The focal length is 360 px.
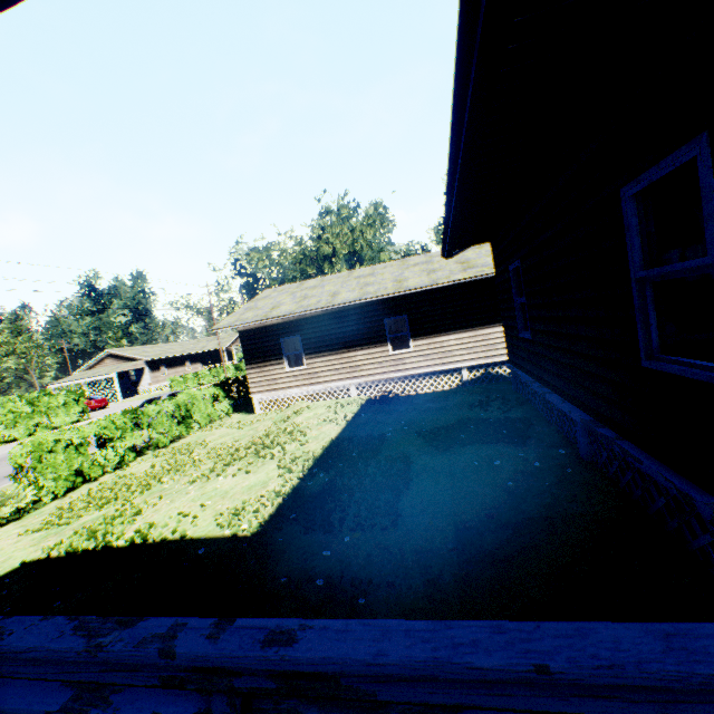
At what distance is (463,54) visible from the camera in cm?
240

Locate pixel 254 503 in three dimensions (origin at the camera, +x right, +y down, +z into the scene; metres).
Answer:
(-1.63, 2.34, 5.70)

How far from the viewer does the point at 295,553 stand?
13.9ft

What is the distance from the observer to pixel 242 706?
888 mm

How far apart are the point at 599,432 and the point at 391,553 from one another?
2.83 metres

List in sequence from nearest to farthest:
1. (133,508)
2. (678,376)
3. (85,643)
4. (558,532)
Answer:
1. (85,643)
2. (678,376)
3. (558,532)
4. (133,508)

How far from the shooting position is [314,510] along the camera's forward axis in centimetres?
511

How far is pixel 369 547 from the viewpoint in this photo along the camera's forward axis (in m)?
4.10

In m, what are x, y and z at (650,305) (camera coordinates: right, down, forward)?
(2.57, -0.45, 3.12)

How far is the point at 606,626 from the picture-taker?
0.72 meters

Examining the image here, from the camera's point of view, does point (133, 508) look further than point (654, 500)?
Yes

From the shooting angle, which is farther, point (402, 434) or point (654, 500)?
point (402, 434)

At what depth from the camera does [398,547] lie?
13.1ft

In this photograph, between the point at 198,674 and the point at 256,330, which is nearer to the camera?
the point at 198,674

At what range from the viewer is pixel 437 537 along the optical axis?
4059 mm

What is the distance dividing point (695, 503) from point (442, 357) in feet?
41.9

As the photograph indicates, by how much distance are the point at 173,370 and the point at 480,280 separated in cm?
4791

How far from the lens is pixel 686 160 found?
92.4 inches

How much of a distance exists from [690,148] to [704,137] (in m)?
0.13

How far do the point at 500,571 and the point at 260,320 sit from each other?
13.9 m

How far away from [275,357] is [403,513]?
13.3 meters

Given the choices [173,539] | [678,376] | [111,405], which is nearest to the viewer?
[678,376]

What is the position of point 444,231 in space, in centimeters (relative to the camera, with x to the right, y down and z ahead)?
(183, -262, 745)
